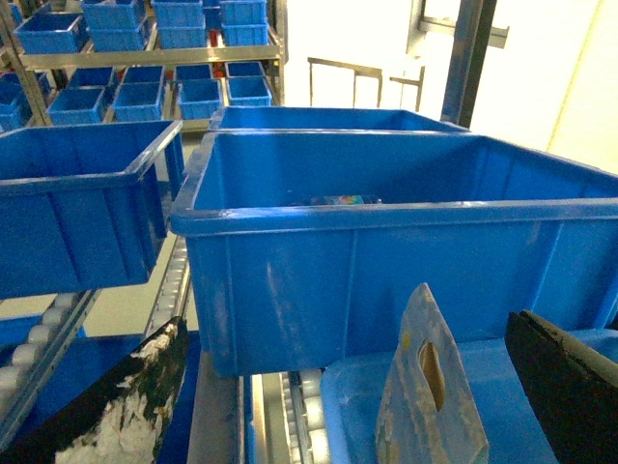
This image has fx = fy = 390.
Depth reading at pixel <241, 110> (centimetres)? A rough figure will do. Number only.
88
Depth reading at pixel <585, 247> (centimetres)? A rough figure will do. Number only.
37
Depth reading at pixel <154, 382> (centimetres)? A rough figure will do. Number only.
8
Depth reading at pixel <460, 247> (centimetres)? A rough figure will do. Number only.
34
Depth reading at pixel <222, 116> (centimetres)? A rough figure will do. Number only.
76
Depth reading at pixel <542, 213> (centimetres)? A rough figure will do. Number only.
33
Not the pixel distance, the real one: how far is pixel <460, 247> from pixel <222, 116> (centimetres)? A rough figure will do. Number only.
58
